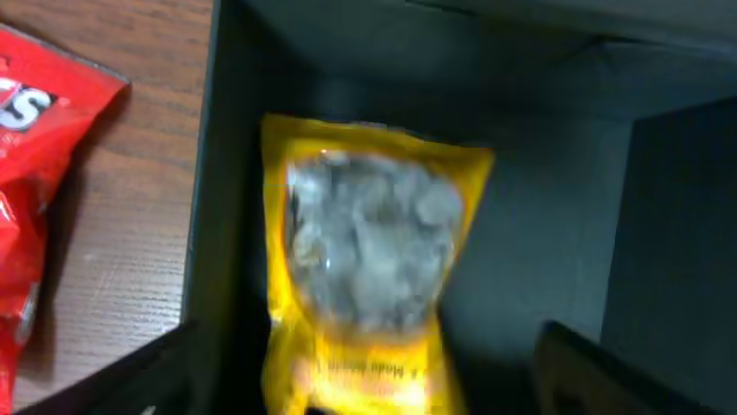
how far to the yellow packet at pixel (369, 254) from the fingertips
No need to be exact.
6 centimetres
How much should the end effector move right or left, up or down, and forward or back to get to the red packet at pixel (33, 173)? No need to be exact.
14 centimetres left, then 2 centimetres up, then 8 centimetres forward
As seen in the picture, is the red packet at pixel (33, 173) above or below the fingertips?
above
